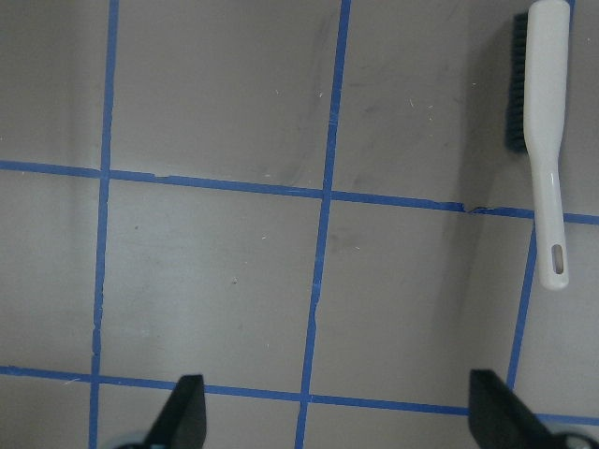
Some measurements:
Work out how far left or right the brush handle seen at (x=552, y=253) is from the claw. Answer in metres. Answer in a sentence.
Laterally, the brush handle seen at (x=552, y=253) lies away from the gripper tips by 0.22m to the right.
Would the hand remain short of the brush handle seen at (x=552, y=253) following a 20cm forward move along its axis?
Yes
